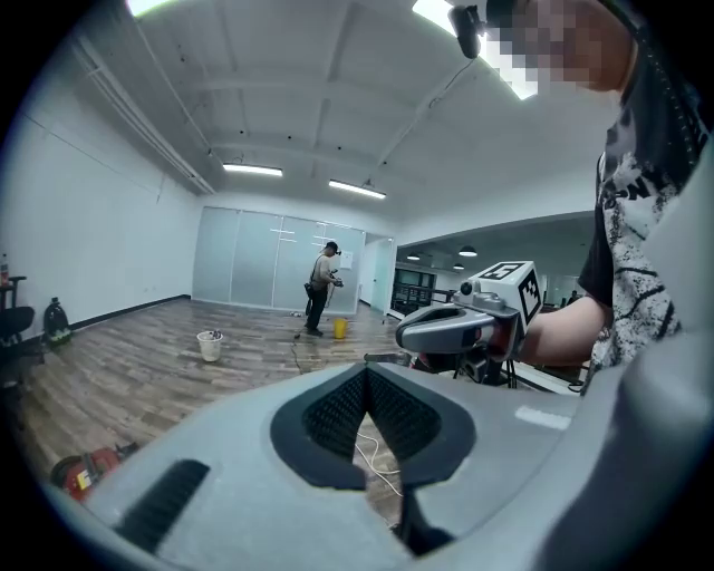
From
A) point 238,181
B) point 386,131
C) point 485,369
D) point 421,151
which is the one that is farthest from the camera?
point 238,181

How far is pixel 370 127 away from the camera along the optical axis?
8.081 ft

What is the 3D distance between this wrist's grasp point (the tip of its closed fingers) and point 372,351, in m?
2.52

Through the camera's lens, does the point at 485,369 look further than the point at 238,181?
No

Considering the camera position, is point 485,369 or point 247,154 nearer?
point 485,369

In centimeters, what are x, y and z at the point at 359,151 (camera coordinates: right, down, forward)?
(-3.3, -284.0, 312.3)

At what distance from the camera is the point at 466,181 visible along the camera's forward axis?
2.64m

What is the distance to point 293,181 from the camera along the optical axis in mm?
3890

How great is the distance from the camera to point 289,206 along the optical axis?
12.894 feet

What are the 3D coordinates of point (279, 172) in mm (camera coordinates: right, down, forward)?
(-1571, -2113, 2727)

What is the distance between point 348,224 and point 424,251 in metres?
2.72

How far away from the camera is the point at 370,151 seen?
3.09 m

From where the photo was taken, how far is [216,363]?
1362 millimetres

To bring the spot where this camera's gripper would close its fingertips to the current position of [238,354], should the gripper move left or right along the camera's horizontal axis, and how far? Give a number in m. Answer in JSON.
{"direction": "left", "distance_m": 1.476}

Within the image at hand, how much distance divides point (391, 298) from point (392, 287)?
34.2 centimetres

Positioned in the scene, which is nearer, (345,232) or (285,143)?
(285,143)

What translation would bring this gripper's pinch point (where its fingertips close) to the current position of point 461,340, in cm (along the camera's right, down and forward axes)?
(9.1, 0.5, 3.8)

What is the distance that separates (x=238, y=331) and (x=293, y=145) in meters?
3.76

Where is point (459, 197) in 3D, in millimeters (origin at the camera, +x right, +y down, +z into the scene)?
(1929, -1663, 2866)

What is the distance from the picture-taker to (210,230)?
3289 mm

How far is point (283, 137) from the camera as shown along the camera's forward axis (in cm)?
273.5

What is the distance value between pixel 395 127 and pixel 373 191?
1308mm

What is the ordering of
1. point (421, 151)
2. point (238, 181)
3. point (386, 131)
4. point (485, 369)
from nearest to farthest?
point (485, 369) → point (386, 131) → point (421, 151) → point (238, 181)

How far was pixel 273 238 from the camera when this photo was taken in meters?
3.88

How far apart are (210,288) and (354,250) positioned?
3.91 m

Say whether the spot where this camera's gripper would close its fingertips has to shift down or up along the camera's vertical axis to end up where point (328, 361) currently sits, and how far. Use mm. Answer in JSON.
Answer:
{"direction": "down", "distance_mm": 935}

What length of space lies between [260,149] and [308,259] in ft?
9.14
